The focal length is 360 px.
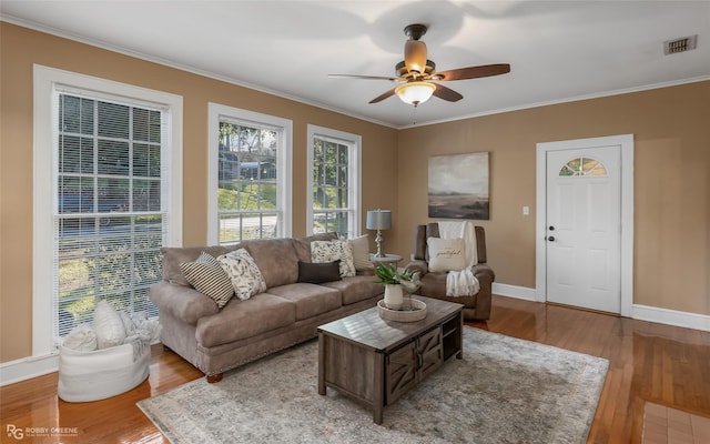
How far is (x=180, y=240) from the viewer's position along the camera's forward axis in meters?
3.52

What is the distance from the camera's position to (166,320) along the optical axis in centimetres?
309

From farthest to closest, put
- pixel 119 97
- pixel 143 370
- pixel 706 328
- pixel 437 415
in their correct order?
pixel 706 328, pixel 119 97, pixel 143 370, pixel 437 415

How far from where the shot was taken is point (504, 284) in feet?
16.9

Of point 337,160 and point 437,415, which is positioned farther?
point 337,160

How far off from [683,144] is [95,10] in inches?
222

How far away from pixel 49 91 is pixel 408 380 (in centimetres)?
344

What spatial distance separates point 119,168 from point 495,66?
3.22 metres

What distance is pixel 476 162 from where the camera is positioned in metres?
5.30

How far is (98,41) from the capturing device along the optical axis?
2.97 metres

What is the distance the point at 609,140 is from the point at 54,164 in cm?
568

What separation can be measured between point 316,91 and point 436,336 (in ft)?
10.3

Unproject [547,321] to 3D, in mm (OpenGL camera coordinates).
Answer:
(2201, -1135, -4062)

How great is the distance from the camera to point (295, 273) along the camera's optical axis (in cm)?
380

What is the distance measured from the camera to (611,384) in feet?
8.69

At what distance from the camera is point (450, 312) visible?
281cm

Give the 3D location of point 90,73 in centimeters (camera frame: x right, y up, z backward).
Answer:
(-220, 123, -296)

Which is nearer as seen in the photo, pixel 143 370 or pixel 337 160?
pixel 143 370

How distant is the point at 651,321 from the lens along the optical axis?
4074mm

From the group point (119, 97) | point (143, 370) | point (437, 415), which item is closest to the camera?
point (437, 415)

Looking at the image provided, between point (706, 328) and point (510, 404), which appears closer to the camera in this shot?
point (510, 404)

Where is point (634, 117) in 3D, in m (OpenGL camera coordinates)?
(3.26, 1.22, -4.14)

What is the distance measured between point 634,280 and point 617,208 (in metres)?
0.87
